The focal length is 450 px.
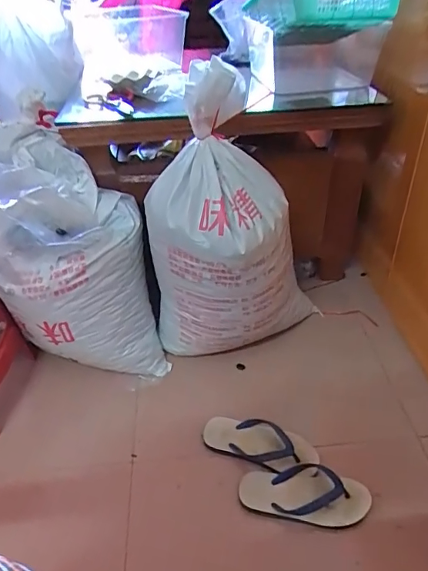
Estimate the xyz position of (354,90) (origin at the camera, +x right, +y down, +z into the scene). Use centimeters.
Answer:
(33.9, -47.1, 109.3)

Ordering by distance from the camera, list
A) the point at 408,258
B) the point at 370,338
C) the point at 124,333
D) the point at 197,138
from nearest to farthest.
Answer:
the point at 197,138
the point at 124,333
the point at 370,338
the point at 408,258

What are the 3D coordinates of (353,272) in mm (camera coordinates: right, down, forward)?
(415, -38, 1346)

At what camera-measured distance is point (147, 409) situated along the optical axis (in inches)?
40.53

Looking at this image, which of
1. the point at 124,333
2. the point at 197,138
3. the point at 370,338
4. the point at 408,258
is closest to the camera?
the point at 197,138

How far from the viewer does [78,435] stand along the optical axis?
42.38 inches

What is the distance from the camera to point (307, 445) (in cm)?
92.6

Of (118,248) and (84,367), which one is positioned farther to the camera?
(84,367)

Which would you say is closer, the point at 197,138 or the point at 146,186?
the point at 197,138

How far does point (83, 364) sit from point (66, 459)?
0.732 feet

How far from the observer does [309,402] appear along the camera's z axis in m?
1.006

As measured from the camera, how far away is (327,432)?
94.5cm

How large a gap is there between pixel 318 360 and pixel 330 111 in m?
0.564

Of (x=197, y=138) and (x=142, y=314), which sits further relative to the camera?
(x=142, y=314)

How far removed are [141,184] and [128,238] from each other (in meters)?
0.155

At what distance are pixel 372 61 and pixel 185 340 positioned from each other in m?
0.951

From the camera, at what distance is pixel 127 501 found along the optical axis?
2.878 ft

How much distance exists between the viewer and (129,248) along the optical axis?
39.51 inches

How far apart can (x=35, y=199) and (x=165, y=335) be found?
1.385ft

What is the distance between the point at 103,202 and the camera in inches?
39.79

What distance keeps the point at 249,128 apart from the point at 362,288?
0.570 m

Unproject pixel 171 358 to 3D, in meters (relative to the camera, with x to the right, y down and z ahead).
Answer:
(-0.106, 0.181, 1.126)

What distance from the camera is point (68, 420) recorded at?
108.9 cm
